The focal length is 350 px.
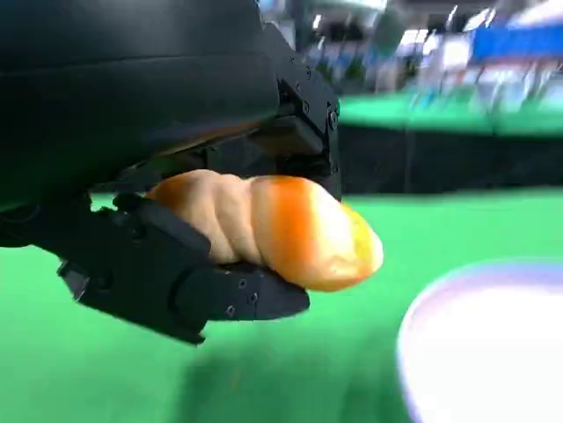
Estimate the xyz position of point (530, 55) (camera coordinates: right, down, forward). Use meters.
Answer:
(0.551, -0.357, 0.772)

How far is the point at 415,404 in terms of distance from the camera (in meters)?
0.141

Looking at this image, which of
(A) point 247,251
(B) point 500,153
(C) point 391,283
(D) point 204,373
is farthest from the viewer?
(B) point 500,153

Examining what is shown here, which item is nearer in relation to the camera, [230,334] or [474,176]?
[230,334]

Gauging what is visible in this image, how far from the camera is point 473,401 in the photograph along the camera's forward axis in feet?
0.519

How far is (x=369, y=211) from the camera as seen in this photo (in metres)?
0.435

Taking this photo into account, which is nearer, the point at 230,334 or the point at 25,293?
the point at 230,334

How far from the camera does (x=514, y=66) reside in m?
0.787

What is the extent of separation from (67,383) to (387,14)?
150.3 centimetres

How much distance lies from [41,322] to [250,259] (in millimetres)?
223

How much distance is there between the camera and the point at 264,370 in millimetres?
195

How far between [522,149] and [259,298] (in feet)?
2.755

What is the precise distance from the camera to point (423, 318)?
196 mm

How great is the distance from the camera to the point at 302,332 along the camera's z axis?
22.3 centimetres

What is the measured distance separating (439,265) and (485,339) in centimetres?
10.4

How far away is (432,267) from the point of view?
0.291 m

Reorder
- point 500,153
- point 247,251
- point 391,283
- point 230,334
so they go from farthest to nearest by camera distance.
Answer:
1. point 500,153
2. point 391,283
3. point 230,334
4. point 247,251

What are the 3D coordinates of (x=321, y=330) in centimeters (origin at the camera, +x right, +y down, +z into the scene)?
(2.3, 7.6, 22.4)

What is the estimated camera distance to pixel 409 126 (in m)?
0.762

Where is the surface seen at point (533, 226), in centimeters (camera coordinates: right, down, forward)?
(25.9, 1.4, 36.0)

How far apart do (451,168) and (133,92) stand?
82.7 cm

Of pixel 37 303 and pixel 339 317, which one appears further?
pixel 37 303

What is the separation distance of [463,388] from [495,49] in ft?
2.880
